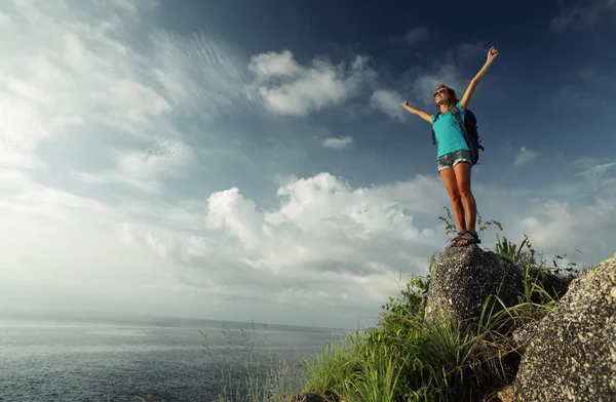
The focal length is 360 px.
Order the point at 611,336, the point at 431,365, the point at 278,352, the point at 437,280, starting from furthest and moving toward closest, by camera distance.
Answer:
the point at 278,352
the point at 437,280
the point at 431,365
the point at 611,336

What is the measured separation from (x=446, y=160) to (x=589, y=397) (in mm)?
4178

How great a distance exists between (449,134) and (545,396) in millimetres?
4360

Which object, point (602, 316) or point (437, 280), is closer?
point (602, 316)

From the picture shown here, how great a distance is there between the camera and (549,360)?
3342 millimetres

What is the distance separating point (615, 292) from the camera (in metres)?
3.01

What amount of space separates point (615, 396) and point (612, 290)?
2.71 feet

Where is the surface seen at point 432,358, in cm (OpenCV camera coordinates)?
(159, 201, 457)

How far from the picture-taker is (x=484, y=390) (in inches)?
172

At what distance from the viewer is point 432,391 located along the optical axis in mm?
4250

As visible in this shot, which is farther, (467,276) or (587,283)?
(467,276)

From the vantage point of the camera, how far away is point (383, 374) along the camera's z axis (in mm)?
4578

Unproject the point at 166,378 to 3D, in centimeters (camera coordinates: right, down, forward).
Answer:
(-604, 762, 1531)

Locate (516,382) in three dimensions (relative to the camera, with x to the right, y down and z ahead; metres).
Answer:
(2.16, 1.87, 3.70)

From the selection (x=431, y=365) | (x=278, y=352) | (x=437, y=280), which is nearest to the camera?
(x=431, y=365)

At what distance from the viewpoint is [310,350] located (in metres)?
33.2

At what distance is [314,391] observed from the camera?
6.07m

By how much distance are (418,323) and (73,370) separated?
1757 cm

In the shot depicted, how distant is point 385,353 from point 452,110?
4444 millimetres

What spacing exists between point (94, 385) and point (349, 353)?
1241cm

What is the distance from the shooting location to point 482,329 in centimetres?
498

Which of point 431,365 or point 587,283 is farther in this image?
point 431,365

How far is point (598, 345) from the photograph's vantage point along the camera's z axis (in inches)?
116
